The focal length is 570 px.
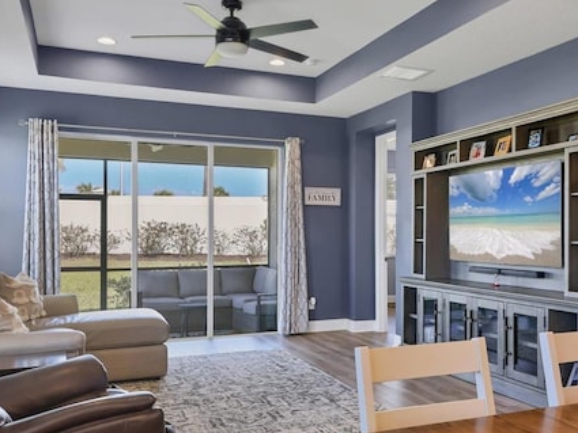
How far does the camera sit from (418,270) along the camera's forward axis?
218 inches

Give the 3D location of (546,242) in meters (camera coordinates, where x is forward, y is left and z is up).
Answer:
(4.13, -1.91, -0.19)

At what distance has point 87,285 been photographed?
6276 mm

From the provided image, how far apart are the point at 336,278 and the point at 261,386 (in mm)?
2816

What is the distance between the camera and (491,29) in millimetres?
3895

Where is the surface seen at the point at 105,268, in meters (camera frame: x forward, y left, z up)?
(6.34, 1.97, -0.56)

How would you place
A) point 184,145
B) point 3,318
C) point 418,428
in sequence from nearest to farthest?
point 418,428 < point 3,318 < point 184,145

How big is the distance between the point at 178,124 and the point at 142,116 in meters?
0.39

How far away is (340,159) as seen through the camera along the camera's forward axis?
7154 mm

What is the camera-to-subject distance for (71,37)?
5211 millimetres

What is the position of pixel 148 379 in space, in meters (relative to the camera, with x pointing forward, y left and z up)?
(4.72, 1.14, -1.33)

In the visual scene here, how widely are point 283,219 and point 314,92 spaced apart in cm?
150

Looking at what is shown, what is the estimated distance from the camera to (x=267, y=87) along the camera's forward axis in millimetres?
6251

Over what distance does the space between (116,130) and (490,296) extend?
419 centimetres

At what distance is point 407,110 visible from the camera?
5.85m

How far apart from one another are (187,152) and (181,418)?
11.8 ft

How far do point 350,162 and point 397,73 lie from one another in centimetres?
214

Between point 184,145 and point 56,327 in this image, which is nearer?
point 56,327

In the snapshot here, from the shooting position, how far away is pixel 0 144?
5.90 metres

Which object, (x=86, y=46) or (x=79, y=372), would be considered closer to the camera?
(x=79, y=372)

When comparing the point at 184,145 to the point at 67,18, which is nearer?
the point at 67,18

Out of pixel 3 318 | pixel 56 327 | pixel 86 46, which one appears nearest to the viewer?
pixel 3 318

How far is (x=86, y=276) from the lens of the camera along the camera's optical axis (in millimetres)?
6272
